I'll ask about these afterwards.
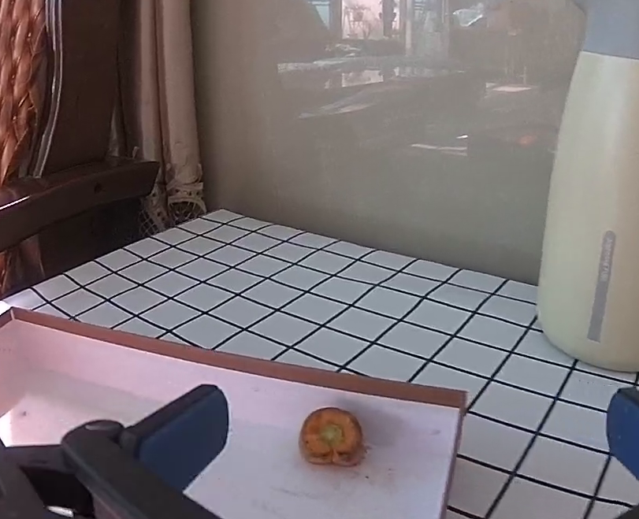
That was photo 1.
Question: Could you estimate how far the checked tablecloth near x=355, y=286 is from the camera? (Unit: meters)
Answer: Around 0.521 m.

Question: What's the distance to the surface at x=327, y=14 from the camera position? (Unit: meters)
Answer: Around 0.593 m.

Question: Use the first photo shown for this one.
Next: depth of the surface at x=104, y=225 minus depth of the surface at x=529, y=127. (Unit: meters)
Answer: Around 0.209 m.

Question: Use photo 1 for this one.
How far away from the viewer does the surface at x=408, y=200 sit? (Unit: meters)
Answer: Around 0.599 m.

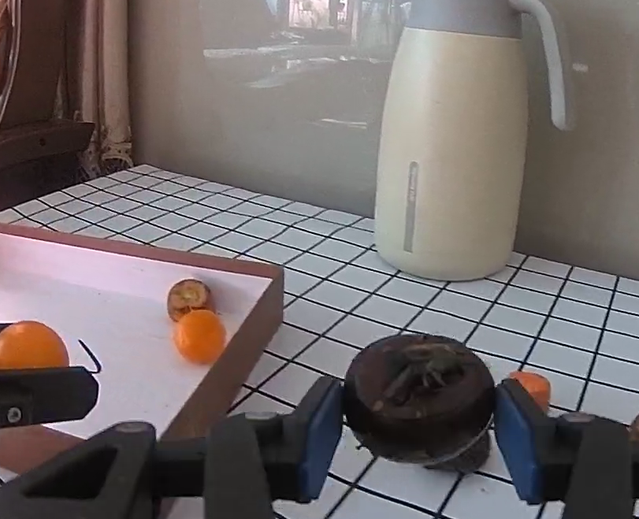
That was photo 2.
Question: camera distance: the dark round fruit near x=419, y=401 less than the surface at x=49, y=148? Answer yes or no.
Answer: Yes.

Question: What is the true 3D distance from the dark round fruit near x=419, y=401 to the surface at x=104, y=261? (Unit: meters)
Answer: Around 0.390 m.

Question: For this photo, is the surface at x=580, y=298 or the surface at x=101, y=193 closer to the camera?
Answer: The surface at x=580, y=298.

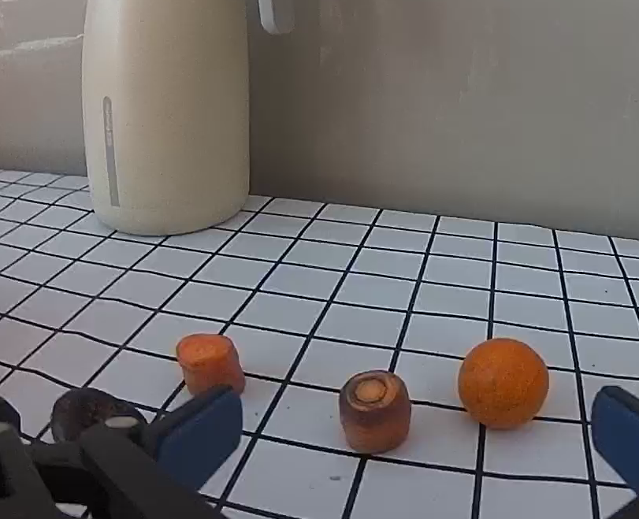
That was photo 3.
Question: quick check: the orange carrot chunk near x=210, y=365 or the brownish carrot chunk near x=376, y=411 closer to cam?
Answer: The brownish carrot chunk.

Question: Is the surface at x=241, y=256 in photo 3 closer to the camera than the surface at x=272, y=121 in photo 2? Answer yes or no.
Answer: Yes.

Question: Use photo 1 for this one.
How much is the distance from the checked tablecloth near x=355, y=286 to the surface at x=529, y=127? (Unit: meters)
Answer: Around 0.212 m.

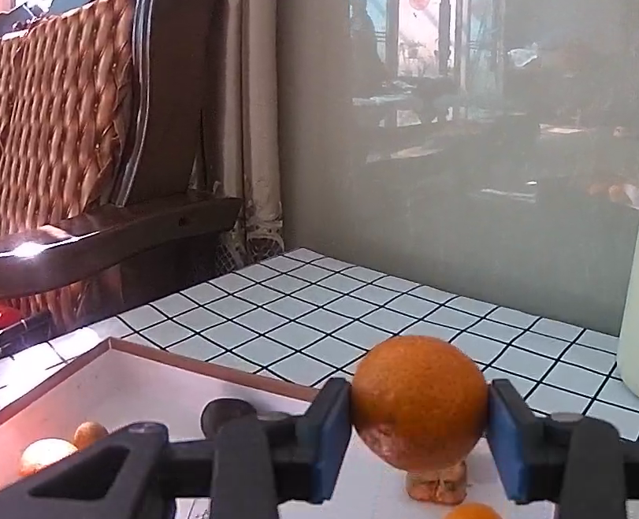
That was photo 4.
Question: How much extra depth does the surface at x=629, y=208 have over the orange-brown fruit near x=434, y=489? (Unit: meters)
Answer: Around 0.181 m.

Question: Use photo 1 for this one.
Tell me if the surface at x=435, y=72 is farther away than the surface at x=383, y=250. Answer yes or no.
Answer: No.

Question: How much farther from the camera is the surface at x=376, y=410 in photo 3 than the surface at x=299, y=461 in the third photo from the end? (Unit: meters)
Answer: 0.127 m.

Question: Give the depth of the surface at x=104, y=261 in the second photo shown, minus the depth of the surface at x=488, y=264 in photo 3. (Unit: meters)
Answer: 0.076 m.

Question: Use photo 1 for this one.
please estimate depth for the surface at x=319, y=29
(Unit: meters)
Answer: Around 0.604 m.

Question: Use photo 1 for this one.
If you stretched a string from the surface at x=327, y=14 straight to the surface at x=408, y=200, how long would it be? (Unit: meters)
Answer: Around 0.218 m.

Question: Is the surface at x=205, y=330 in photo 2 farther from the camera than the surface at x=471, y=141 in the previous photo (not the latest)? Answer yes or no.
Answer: No.

